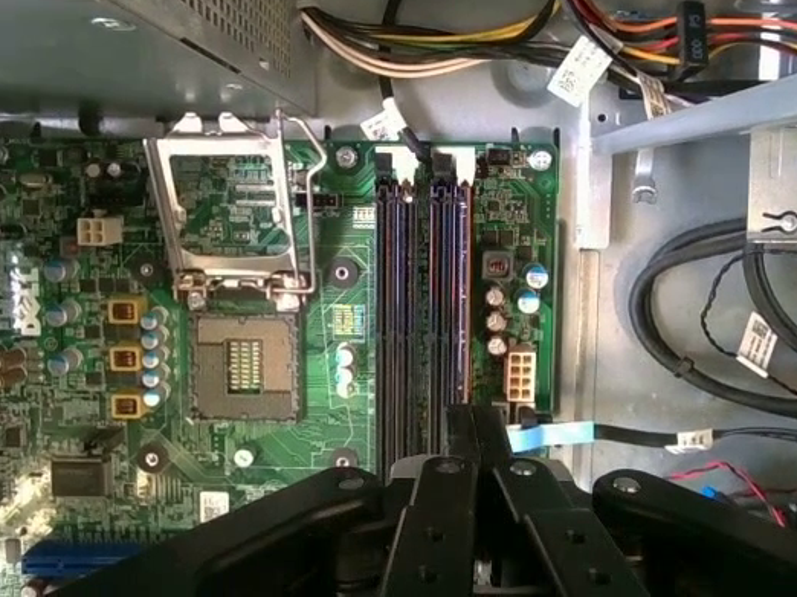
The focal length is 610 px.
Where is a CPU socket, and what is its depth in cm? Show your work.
Pixel: (240, 359)
Endpoints: (193, 367), (298, 367)
Apparent size = 298 - 193 = 105 px
Real size ≈ 4.0 cm
Distance = focal length * real size / apparent size = 610 * 4.0 / 105 = 23.2 cm
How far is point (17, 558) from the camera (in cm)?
23.7
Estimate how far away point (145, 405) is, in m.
0.228
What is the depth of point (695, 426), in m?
0.247
